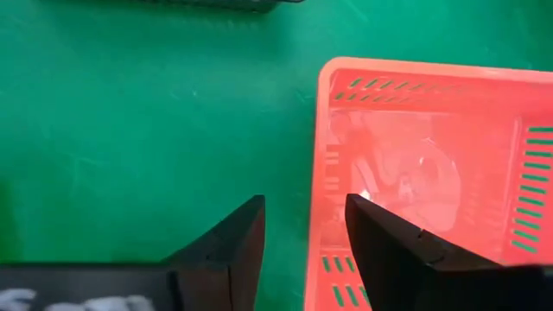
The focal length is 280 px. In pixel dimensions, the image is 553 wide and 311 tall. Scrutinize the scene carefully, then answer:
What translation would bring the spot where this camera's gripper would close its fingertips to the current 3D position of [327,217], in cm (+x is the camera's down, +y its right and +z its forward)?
(1.5, 1.8, 4.9)

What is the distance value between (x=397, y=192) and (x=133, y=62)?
0.160m

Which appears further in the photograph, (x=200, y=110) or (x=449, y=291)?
(x=200, y=110)

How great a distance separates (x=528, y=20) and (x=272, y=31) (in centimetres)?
15.0

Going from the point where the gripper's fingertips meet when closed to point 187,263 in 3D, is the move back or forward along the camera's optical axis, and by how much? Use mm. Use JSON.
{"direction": "back", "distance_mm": 53}

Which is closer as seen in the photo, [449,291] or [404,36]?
[449,291]

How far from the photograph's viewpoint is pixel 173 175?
0.157 meters

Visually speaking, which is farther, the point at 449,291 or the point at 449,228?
the point at 449,228

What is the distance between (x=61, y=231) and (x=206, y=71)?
4.77 inches

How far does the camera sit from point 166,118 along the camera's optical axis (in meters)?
0.153

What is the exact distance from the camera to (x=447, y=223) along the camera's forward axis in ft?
0.530

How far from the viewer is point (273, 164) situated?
16.1 cm

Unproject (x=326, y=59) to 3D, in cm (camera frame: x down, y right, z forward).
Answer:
(-5.5, 2.8, 15.6)

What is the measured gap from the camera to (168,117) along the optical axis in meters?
0.153

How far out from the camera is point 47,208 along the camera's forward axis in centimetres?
15.3

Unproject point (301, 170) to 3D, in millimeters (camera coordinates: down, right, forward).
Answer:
(7, 14, 162)

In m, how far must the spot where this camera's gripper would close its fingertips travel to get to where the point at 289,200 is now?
0.056

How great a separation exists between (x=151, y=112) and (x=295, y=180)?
0.290 feet

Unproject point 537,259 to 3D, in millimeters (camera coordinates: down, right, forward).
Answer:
(56, 145, 155)

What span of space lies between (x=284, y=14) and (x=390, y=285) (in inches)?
5.45

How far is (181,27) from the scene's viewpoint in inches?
5.81

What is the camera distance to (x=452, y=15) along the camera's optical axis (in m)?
0.159

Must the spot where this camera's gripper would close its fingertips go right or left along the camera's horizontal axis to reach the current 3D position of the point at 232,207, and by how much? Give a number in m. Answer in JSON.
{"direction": "left", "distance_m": 0.036}

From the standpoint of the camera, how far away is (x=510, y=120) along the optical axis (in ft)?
0.507

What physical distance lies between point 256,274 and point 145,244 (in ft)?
0.336
